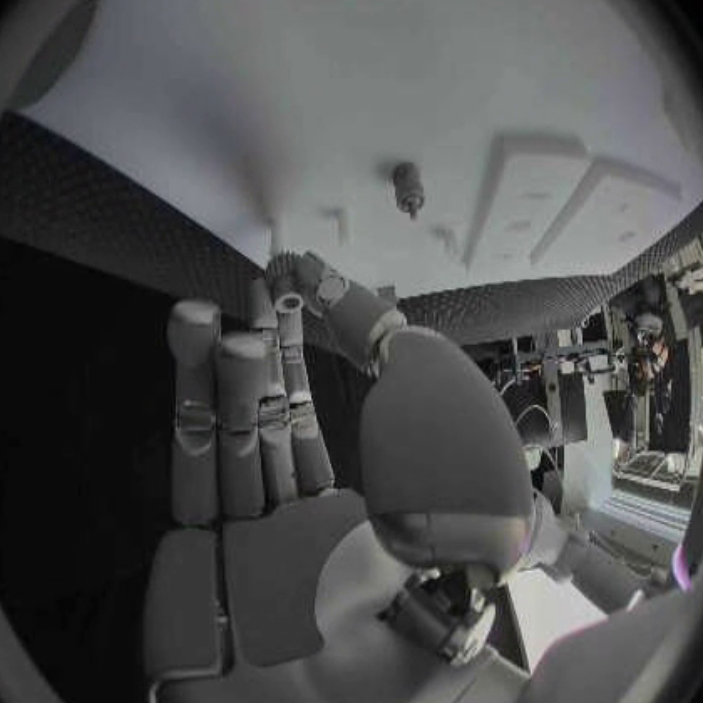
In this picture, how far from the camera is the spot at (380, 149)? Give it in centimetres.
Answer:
8.6 cm.
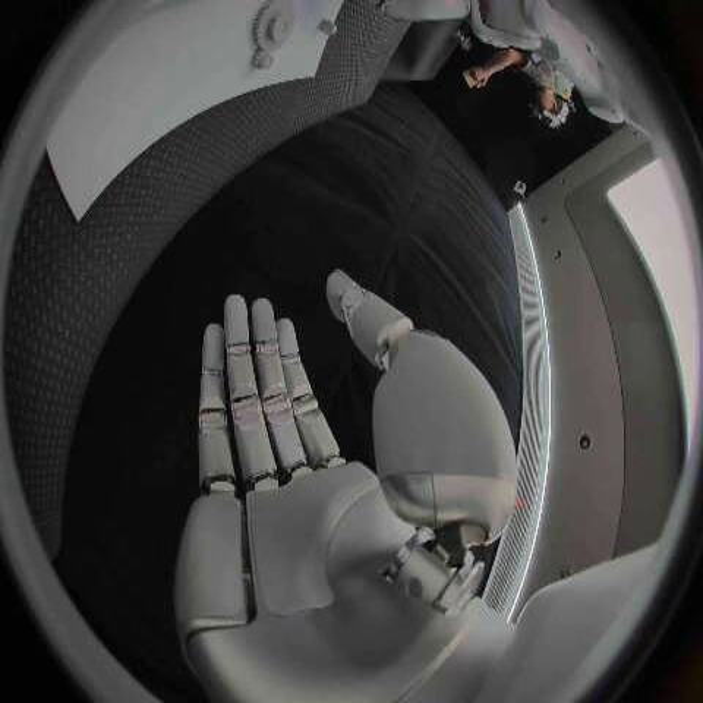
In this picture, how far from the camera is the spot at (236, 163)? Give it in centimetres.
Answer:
23.5 cm.
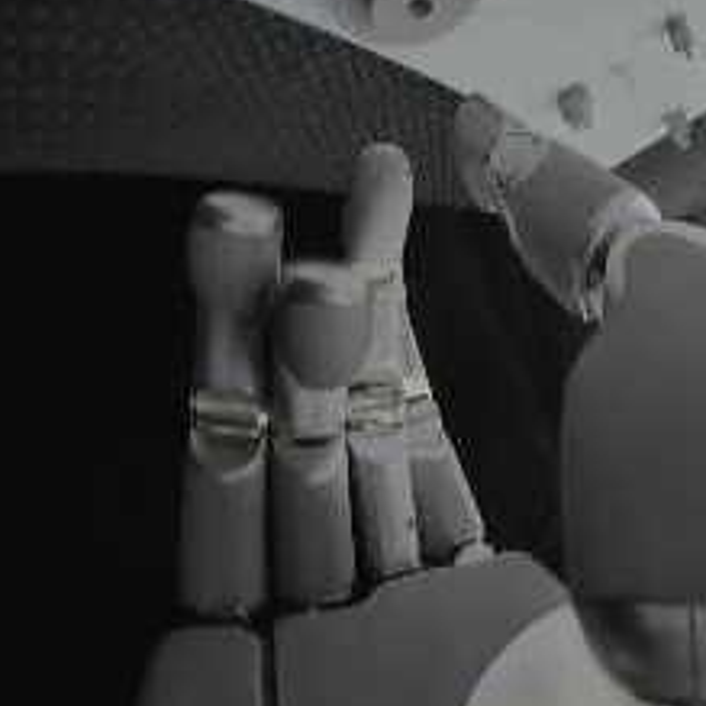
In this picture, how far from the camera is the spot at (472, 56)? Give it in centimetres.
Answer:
19.6 cm.
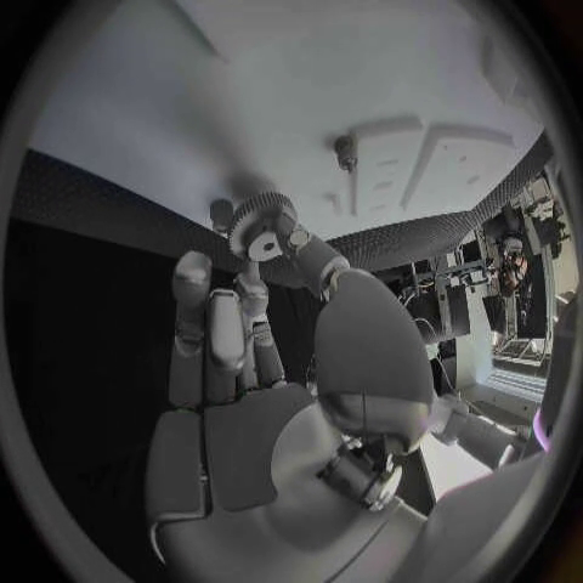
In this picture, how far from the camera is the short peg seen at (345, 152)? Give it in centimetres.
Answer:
9.1 cm.
